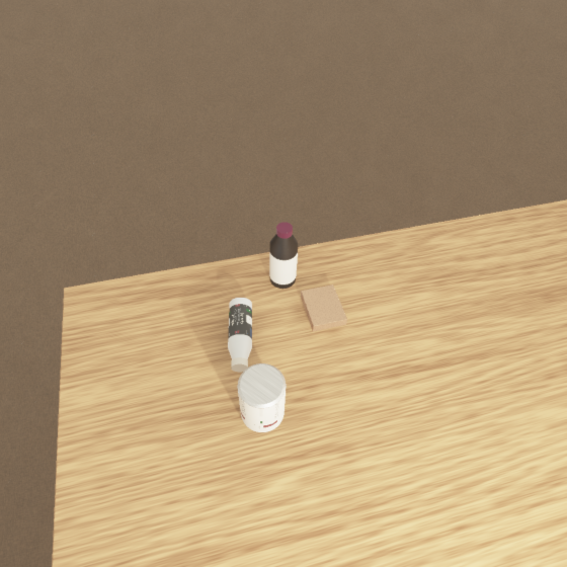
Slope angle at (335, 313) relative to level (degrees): 0°
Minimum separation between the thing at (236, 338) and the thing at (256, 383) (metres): 0.040 m
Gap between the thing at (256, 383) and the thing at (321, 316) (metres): 0.149 m
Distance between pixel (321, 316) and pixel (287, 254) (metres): 0.137 m
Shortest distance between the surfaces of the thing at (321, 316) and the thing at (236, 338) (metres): 0.103 m
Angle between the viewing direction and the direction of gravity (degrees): 38°
